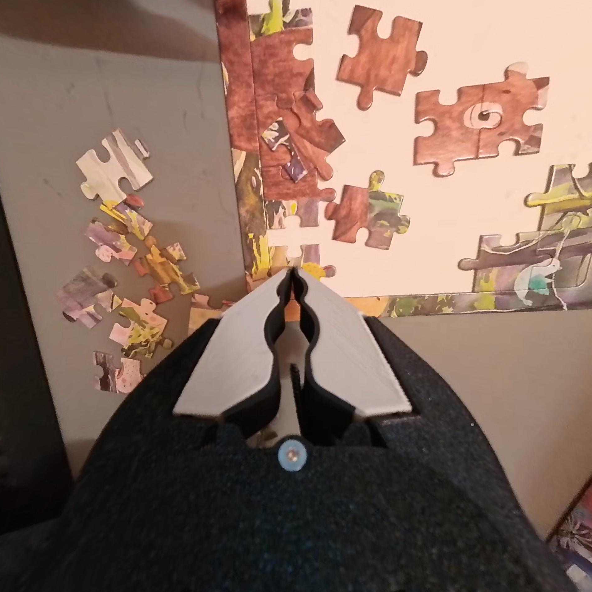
**Question:** is the surface at (295,0) more distant from the lens than the surface at (400,413)
True or false?
**Answer:** True.

**Question:** From the camera, how far is the surface at (38,342) (centimeters)? Answer in a sentence.
**Answer:** It's about 18.0 cm away.

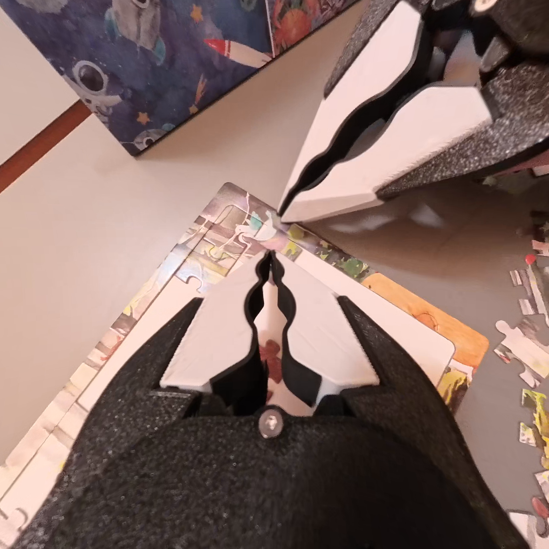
**Question:** is the surface at (436,108) more distant from the lens than the surface at (202,483)
True or false?
**Answer:** True.

**Question:** From the camera, how far is the surface at (57,456) (centimeters)? Answer in a sentence.
**Answer:** It's about 14.3 cm away.

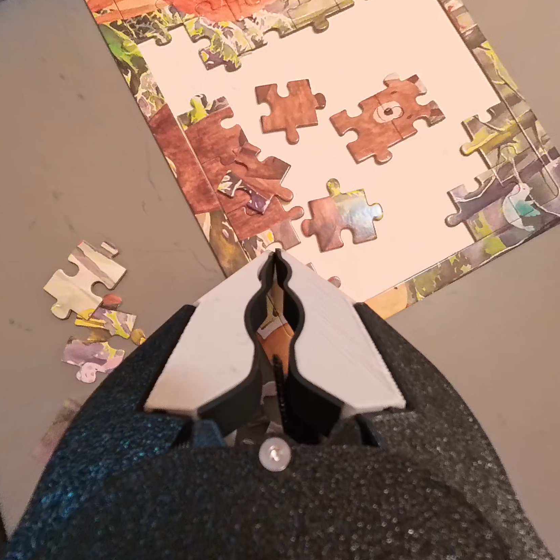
**Question:** From the camera, how far is the surface at (503,273) (centimeters)? Answer in a sentence.
**Answer:** It's about 16.3 cm away.

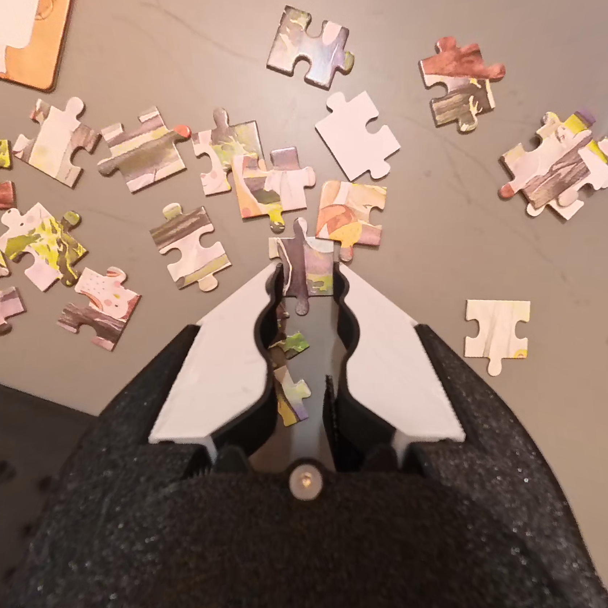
**Question:** From the camera, how far is the surface at (435,94) (centimeters)? Answer in a sentence.
**Answer:** It's about 14.8 cm away.

